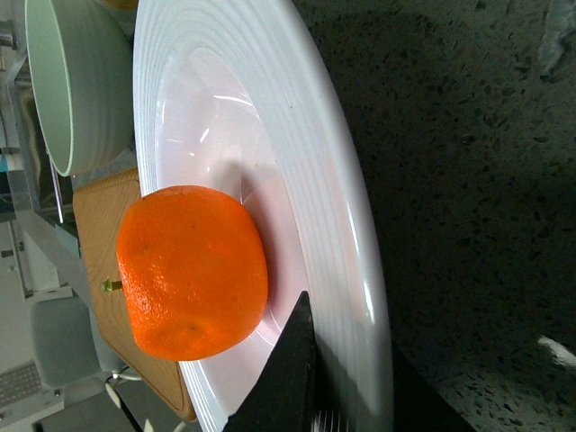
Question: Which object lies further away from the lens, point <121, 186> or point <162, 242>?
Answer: point <121, 186>

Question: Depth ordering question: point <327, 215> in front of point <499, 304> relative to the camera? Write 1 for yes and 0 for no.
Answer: 1

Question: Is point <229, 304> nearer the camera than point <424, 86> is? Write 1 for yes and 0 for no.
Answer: 0

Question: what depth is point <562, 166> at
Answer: ~8.4 centimeters

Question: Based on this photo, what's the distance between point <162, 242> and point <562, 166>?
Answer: ~12.3 centimeters

